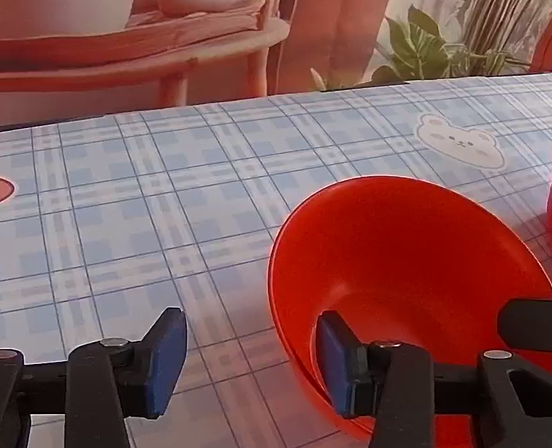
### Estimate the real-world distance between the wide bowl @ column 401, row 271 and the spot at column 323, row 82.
approximately 0.363m

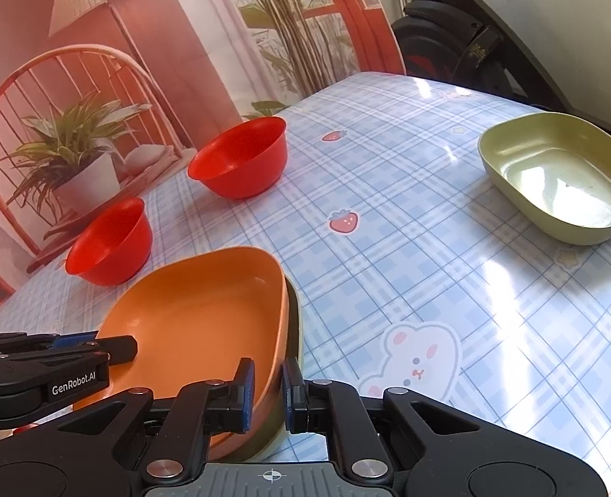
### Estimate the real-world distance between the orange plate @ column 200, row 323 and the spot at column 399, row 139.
approximately 0.278m

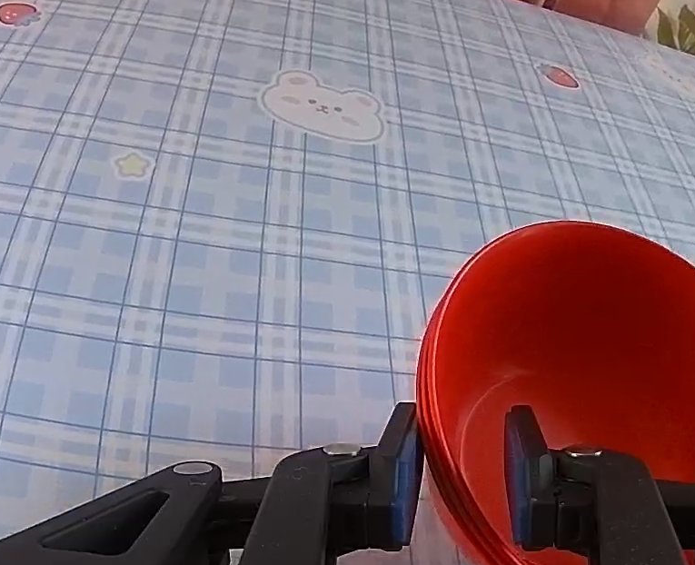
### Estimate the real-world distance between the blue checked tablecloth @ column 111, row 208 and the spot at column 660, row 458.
approximately 0.216m

